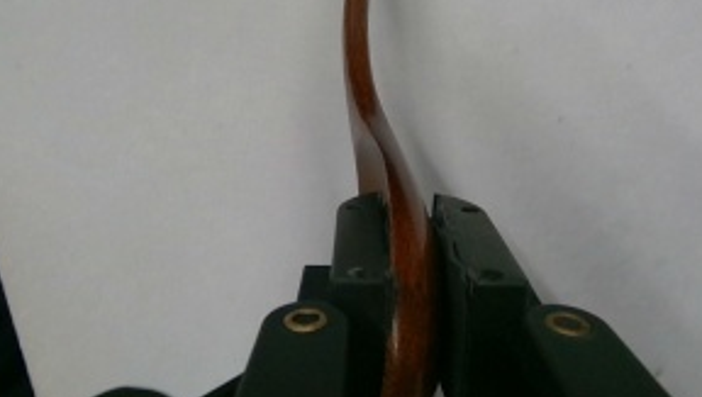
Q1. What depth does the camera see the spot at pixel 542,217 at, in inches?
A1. 5.0 in

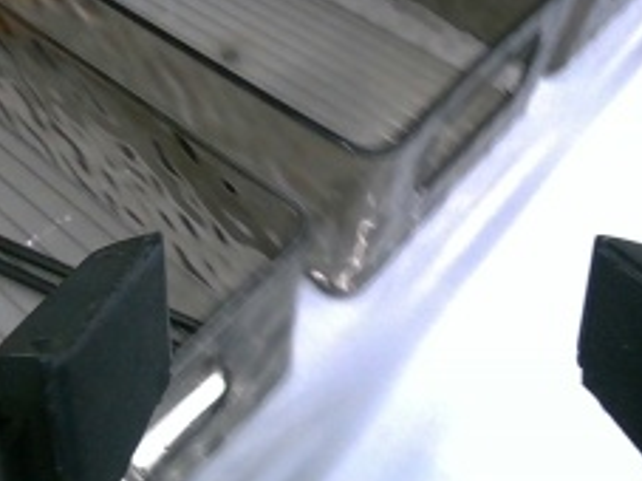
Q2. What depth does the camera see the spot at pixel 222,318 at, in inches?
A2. 5.2 in

